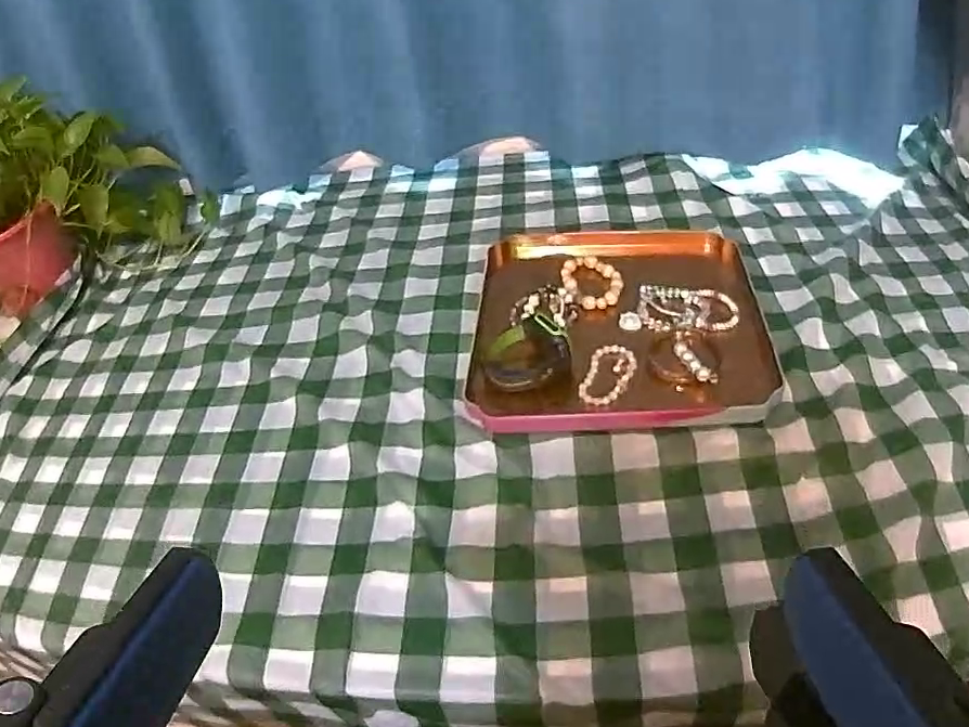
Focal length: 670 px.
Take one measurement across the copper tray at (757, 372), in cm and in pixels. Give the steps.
True size ≈ 26.1 cm
Opposite edges: (476, 332), (766, 328)
Apparent size = √((766 − 476)² + (332 − 328)²) = 290 px
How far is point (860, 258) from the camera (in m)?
0.62
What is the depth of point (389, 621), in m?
0.40
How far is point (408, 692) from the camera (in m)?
0.36
